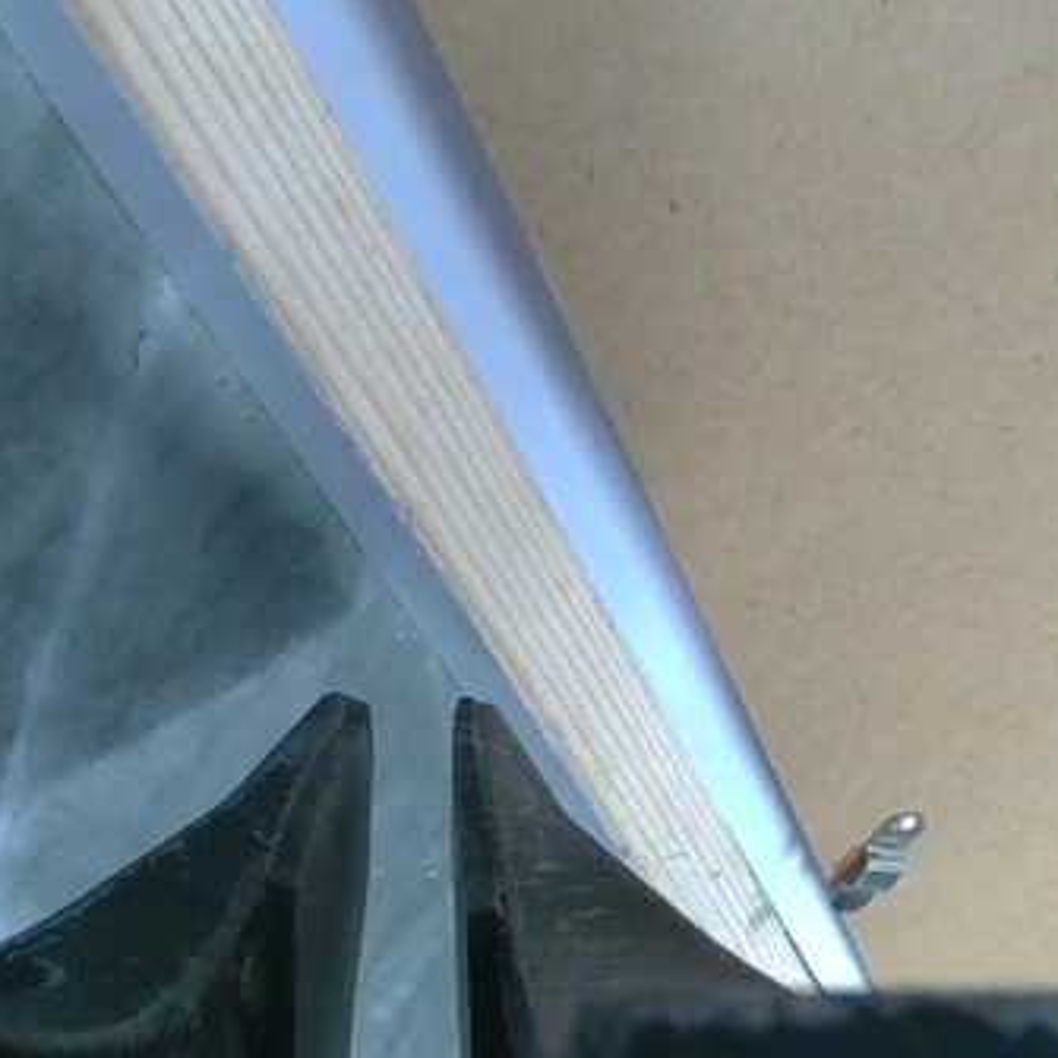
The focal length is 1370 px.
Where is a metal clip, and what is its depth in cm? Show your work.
Pixel: (873, 870)
Edge pixels: (832, 905), (924, 822)
Size in pixels = √((924 - 832)² + (905 - 822)²) = 124 px
Real size ≈ 2.1 cm
Depth = focal length × real size / size in pixels = 1370 × 2.1 / 124 = 23.2 cm
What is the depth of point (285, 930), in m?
0.088
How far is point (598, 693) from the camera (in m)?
0.165
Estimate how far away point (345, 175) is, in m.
0.120
